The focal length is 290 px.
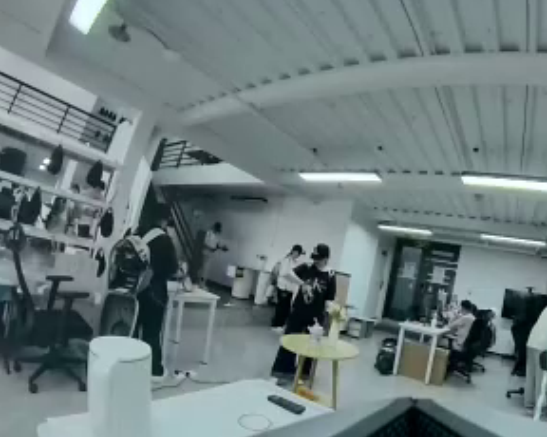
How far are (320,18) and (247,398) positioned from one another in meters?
2.23

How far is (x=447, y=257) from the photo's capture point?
161.77 inches

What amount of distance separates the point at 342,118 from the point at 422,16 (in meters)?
1.57

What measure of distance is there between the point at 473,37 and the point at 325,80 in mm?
1213

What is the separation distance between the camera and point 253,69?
108.92 inches

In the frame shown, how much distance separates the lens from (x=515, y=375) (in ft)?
10.13

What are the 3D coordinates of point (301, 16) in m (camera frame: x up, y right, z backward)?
(1.414, 0.079, -1.913)

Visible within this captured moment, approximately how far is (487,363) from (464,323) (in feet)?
5.56

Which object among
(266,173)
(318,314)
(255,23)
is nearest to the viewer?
(255,23)

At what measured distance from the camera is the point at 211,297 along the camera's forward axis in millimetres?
3176

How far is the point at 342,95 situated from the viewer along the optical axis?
8.672 feet

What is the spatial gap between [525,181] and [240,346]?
12.881 feet

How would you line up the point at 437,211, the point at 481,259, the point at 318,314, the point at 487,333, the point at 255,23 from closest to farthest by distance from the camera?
the point at 255,23, the point at 318,314, the point at 487,333, the point at 481,259, the point at 437,211

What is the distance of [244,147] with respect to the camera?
486.0 centimetres

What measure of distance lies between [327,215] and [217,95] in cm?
273.4

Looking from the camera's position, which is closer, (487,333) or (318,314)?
(318,314)

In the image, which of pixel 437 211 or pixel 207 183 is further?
pixel 207 183

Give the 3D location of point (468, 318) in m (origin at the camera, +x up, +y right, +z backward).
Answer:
(-1.396, 2.593, -3.171)

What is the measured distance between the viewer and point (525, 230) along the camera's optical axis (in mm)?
3406

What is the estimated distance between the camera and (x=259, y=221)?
6132 millimetres

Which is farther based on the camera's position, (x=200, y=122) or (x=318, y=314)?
(x=200, y=122)

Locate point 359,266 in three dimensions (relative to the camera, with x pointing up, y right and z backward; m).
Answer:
(-0.850, 1.470, -4.897)

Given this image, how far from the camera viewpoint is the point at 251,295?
6191 millimetres
